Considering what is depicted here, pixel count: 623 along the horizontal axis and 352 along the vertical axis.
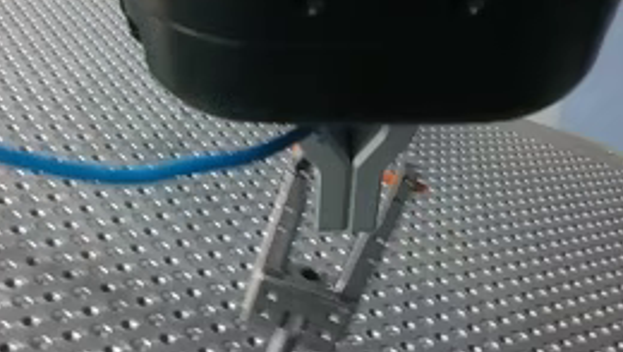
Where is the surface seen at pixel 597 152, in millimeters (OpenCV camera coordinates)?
(312, -26, 805)

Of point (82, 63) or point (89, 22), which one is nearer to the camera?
point (82, 63)

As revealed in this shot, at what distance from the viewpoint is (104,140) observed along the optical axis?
0.505m

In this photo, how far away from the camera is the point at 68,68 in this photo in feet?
1.937

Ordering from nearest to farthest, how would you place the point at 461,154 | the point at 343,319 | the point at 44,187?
the point at 343,319, the point at 44,187, the point at 461,154

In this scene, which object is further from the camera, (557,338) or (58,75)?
(58,75)

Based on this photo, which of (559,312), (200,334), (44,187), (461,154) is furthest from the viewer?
(461,154)

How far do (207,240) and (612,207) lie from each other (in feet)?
1.355

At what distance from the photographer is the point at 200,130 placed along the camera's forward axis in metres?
0.562

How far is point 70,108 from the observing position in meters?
0.530

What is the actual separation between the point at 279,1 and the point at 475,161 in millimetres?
613

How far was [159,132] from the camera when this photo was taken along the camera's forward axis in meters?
0.540

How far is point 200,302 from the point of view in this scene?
1.260 feet

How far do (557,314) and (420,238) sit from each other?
10.1 cm

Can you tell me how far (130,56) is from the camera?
0.648m

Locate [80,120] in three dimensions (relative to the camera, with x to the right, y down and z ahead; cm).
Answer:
(-16.6, -3.9, 51.7)

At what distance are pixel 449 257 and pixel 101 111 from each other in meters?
0.275

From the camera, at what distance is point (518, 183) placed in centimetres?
65.8

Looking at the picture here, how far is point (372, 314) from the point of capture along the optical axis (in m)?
0.424

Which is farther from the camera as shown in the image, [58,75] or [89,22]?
[89,22]

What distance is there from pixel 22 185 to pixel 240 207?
13.6cm

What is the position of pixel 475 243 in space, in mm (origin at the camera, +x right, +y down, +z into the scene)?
(120, 49, 537)

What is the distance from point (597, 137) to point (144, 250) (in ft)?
2.744
